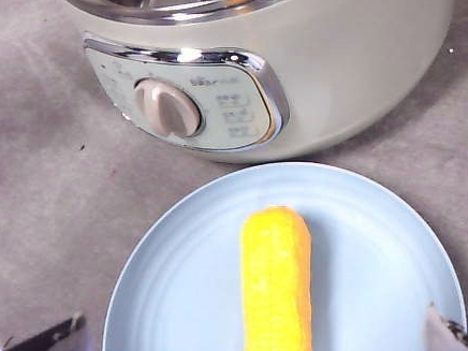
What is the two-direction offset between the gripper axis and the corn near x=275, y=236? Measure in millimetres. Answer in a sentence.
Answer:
The alignment correction needed for the corn near x=275, y=236 in the end effector's frame is 8 millimetres right and 24 millimetres down.
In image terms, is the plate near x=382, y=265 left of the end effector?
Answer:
No.
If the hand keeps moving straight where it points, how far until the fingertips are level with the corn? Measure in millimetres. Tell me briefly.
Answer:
Roughly 129 millimetres.
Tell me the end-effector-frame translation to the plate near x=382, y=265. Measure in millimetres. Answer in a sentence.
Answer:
Move the gripper 72 millimetres right, 47 millimetres down and 142 millimetres forward.
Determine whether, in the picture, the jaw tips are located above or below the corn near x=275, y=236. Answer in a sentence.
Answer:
The jaw tips appear below the corn near x=275, y=236 in the picture.
